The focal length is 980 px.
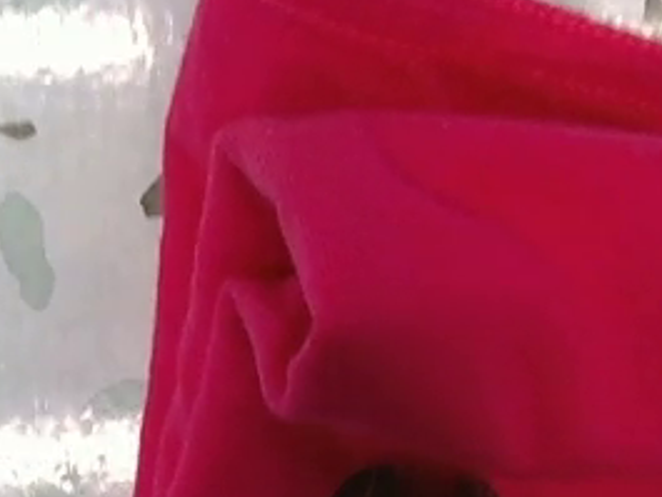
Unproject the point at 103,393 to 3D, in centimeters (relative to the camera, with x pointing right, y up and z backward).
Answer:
(-3.6, -2.4, -16.2)

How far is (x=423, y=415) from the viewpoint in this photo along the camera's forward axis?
0.428 feet

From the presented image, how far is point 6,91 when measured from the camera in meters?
0.154

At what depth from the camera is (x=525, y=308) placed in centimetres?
12.9

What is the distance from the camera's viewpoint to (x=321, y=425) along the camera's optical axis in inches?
5.14

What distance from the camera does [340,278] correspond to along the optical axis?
124 mm

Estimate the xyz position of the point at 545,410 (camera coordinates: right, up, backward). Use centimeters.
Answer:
(3.0, -2.2, -13.2)

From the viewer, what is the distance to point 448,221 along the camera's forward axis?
12.8 centimetres

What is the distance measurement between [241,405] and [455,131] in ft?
0.154

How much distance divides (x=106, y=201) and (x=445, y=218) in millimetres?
57

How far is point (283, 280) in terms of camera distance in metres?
0.133

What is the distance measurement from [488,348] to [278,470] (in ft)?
0.112

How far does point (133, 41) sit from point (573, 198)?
2.73 inches

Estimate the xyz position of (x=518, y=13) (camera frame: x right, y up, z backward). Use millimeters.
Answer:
(27, 33, -139)

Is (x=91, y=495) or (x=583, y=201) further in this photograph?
(x=91, y=495)

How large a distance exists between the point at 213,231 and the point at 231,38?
27 millimetres

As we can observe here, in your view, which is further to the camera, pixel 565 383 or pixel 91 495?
pixel 91 495

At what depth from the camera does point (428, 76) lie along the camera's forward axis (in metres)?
0.141

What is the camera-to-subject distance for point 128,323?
0.524 feet

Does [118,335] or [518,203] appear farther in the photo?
[118,335]

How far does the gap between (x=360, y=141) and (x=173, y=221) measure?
0.036 metres
